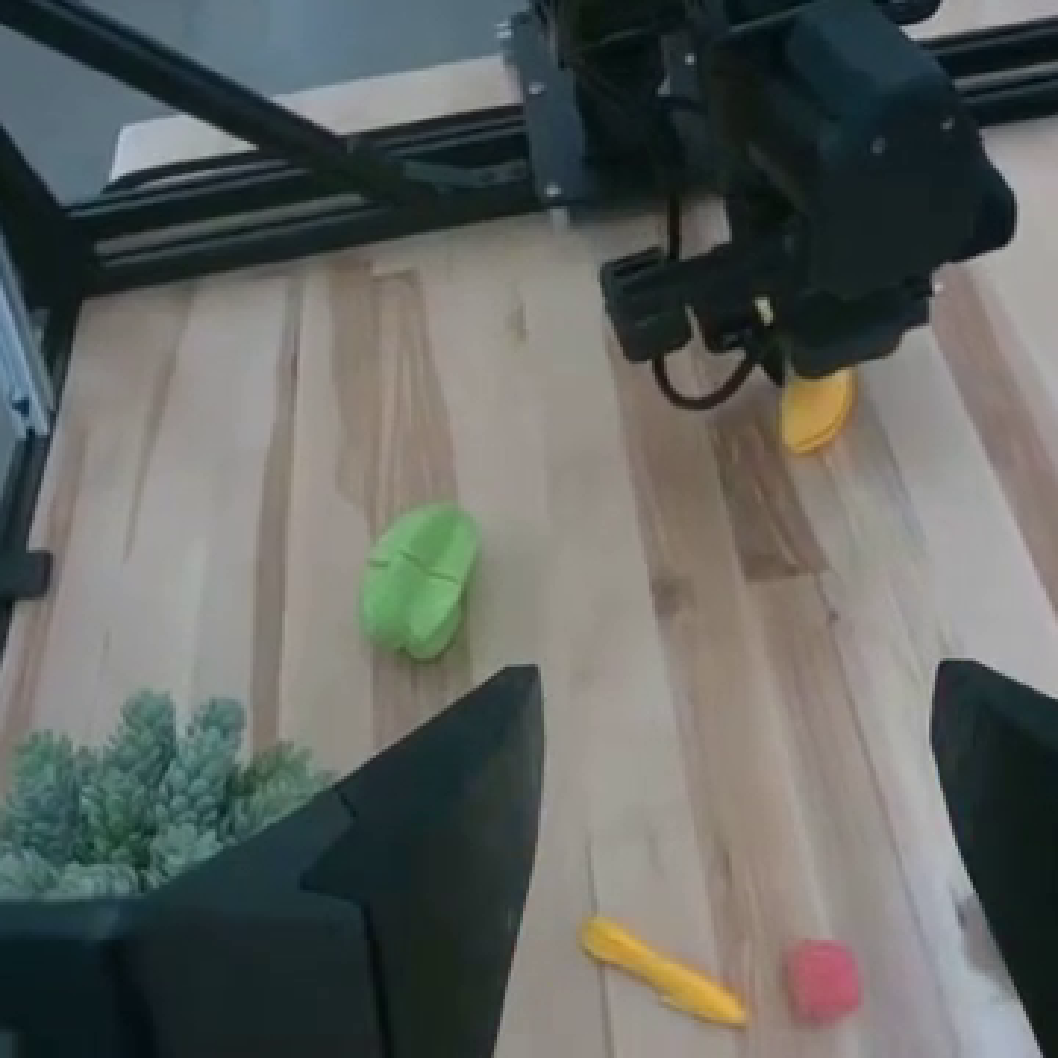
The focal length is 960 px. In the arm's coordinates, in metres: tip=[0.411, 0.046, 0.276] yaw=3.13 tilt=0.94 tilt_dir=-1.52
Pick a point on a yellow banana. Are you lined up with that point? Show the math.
Yellow banana: at (689, 988)
Spot straight below the gripper: (743, 1009)
Gap right in the picture: about -0.019 m
Gap up in the picture: about 0.007 m
Picture right, in the arm's axes = (cos(yaw), sin(yaw)) = (cos(3.13), sin(3.13)) = (-1.000, 0.012)
Picture up, in the arm's axes = (-sin(yaw), cos(yaw)) = (-0.012, -1.000)
Move = gap right * picture right + gap up * picture up = -0.019 * (-1.000, 0.012) + 0.007 * (-0.012, -1.000) = (0.019, -0.007) m
Goal = tip + move = (0.411, 0.046) + (0.019, -0.007) = (0.430, 0.039) m
Length of the move = sqrt(0.019^2 + (-0.007)^2) = 0.02025 m
Lined up (within 0.02 m)? 0.02025 >= 0.02, so no
